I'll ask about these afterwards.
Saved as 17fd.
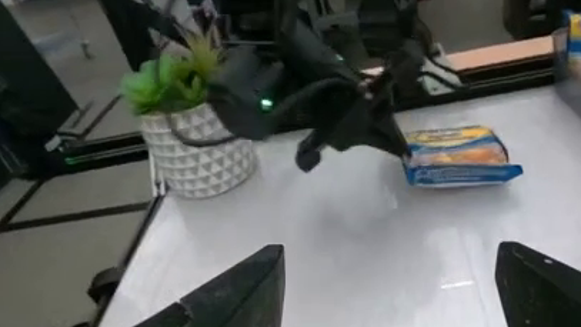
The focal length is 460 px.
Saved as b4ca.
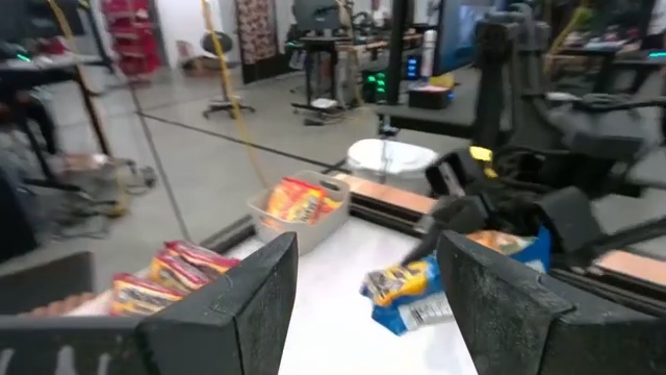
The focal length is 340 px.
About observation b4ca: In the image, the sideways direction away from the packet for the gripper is right.
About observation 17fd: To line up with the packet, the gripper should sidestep right.
